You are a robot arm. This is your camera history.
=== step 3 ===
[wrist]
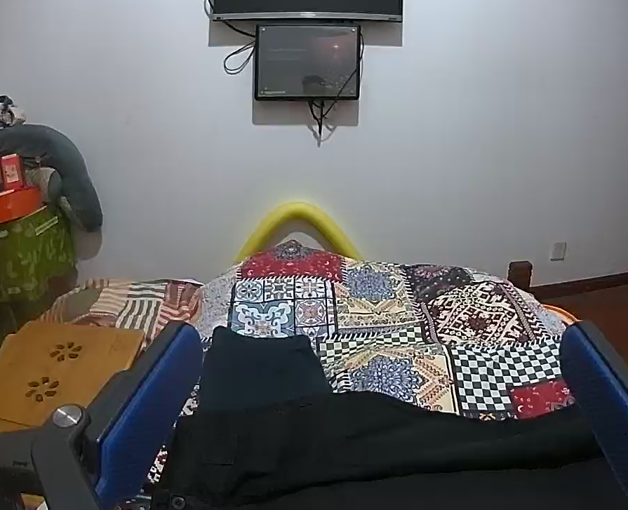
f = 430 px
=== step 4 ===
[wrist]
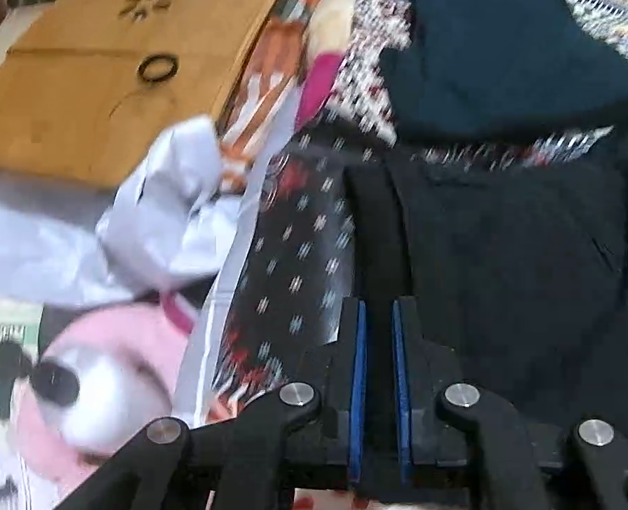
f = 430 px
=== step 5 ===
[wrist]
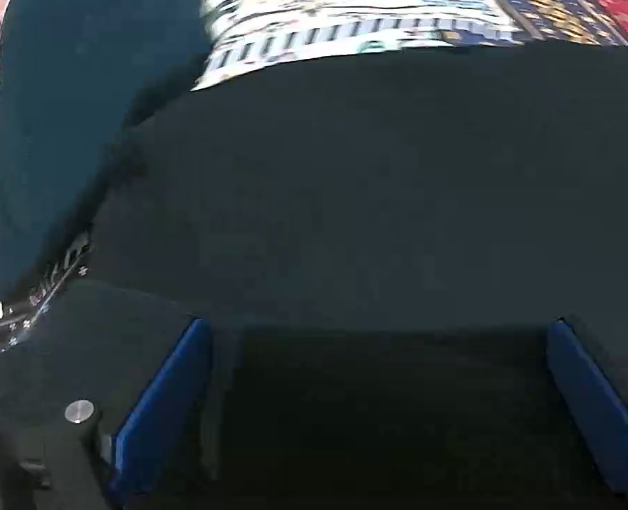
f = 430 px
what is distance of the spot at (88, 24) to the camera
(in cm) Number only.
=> 29.3
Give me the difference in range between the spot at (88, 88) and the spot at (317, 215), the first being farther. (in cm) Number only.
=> 11.4
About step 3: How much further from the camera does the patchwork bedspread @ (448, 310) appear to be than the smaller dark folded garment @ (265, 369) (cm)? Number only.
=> 12.1
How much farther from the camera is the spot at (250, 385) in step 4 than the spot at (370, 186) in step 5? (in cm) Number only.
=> 8.3
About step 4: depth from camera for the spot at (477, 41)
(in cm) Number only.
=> 35.8
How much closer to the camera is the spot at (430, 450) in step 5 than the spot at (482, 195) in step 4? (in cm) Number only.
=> 12.7
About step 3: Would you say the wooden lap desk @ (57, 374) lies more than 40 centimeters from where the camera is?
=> yes
